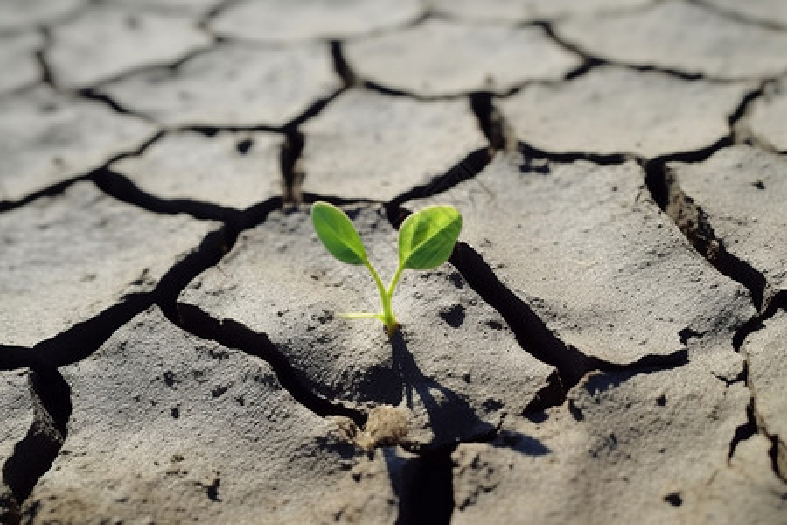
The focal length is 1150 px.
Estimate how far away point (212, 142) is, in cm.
45.1
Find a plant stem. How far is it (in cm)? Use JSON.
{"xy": [385, 298], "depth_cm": 33.8}
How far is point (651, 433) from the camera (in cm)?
31.6
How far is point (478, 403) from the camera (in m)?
0.327
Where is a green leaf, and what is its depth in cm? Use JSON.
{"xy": [429, 237], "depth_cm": 32.7}
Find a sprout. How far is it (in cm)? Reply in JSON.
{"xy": [413, 247], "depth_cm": 32.9}
